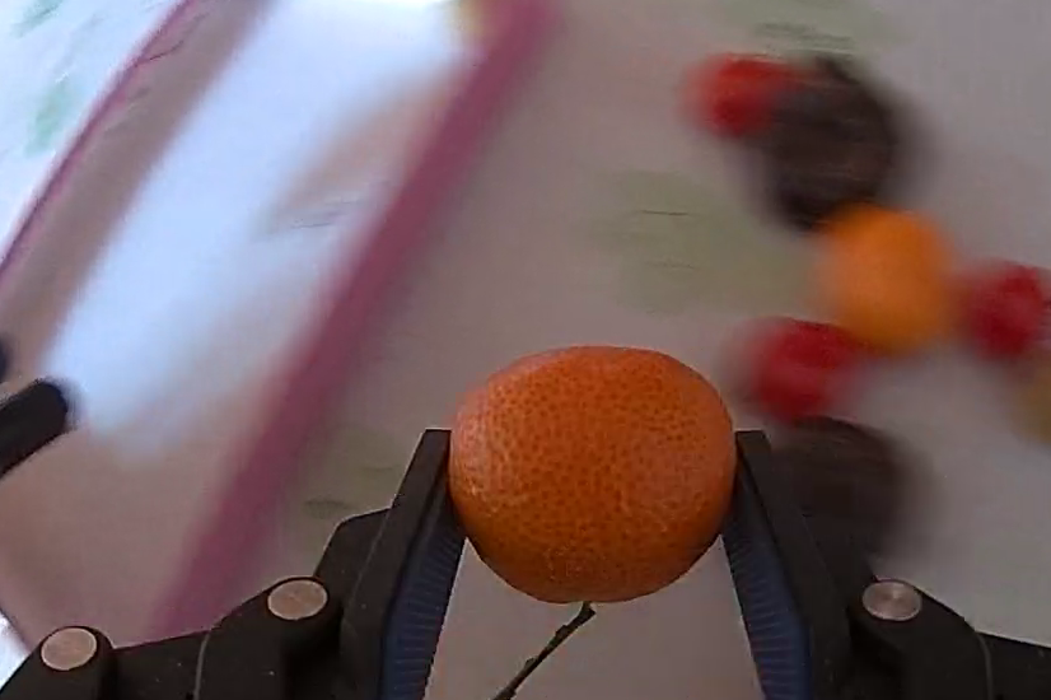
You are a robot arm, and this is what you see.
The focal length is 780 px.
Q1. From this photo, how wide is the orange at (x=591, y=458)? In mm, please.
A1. 39 mm, roughly.

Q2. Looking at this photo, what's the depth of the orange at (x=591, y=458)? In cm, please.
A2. Roughly 9.8 cm.

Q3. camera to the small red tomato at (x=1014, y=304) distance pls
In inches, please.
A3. I'd say 6.9 in.

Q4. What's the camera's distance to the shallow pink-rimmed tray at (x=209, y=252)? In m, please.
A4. About 0.276 m from the camera.

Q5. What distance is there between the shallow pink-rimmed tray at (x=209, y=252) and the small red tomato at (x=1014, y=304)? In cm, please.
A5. Around 27.3 cm.

